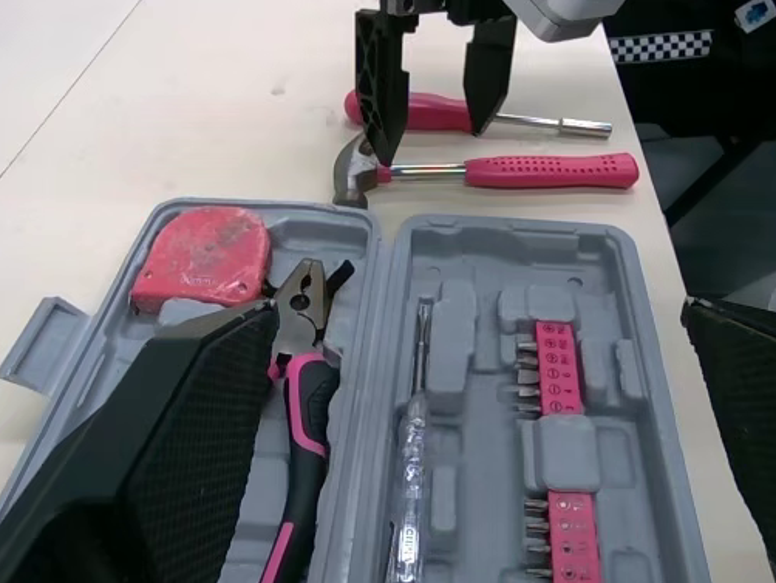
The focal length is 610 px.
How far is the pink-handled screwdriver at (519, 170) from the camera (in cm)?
34.5
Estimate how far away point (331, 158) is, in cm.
35.9
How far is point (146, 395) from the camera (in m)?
0.07
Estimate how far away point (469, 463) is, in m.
0.23
